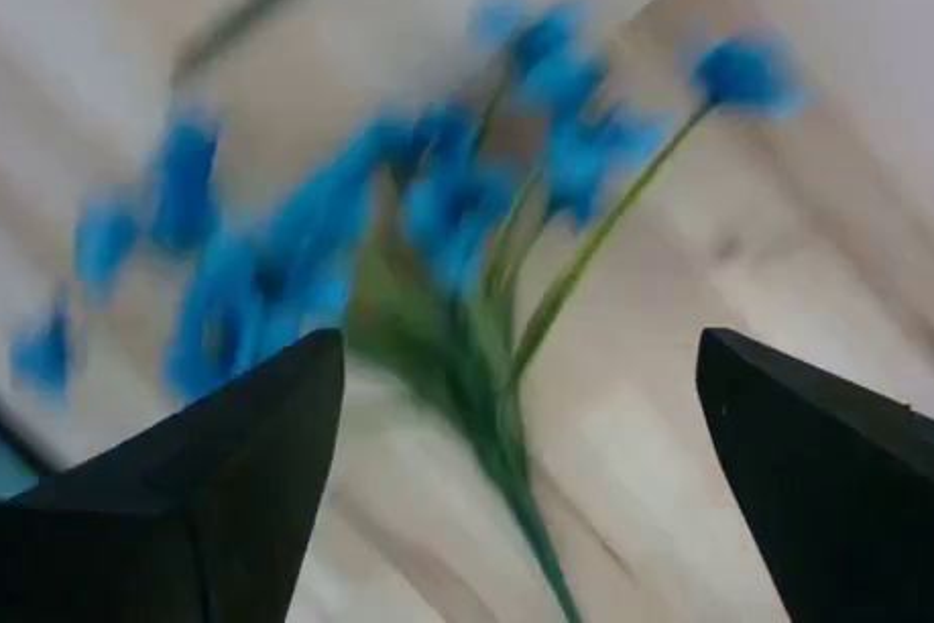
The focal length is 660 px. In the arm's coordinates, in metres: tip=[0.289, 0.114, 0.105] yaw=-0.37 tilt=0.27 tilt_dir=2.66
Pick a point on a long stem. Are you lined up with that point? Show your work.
Long stem: pixel (570, 275)
Going straight down, the gripper lands at: (603, 199)
Error right in the image ~ -0.009 m
Error up in the image ~ -0.026 m
Image right, in the arm's axes = (cos(yaw), sin(yaw)) = (cos(-0.37), sin(-0.37)) = (0.932, -0.362)
Image up, in the arm's axes = (-sin(yaw), cos(yaw)) = (0.362, 0.932)
Move = error right * image right + error up * image up = -0.009 * (0.932, -0.362) + (-0.026) * (0.362, 0.932) = (-0.018, -0.021) m
Goal = tip + move = (0.289, 0.114) + (-0.018, -0.021) = (0.271, 0.093) m
Length of the move = sqrt((-0.018)**2 + (-0.021)**2) = 0.028 m
Lined up (within 0.02 m)? 0.028 >= 0.02, so no
